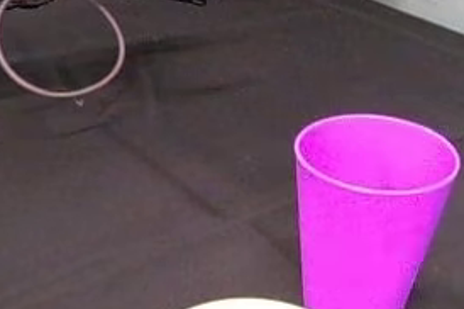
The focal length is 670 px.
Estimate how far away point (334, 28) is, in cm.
61.9
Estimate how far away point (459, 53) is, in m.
0.57
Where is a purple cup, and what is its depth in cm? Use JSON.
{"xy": [378, 174], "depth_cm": 29.1}
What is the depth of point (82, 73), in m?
0.53
